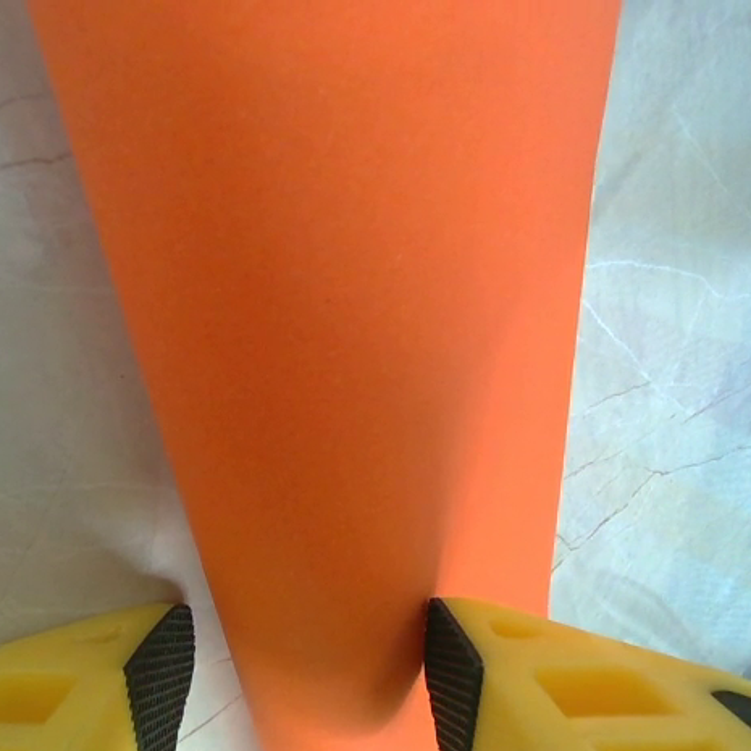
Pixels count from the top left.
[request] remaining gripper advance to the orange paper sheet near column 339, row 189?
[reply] 1.1 cm.
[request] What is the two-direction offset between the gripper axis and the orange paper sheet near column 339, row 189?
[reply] Right: 0.5 cm, up: 6.0 cm.
